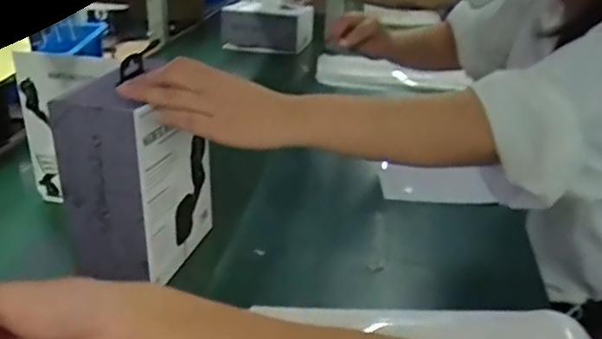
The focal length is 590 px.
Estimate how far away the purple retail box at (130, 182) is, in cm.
60.2
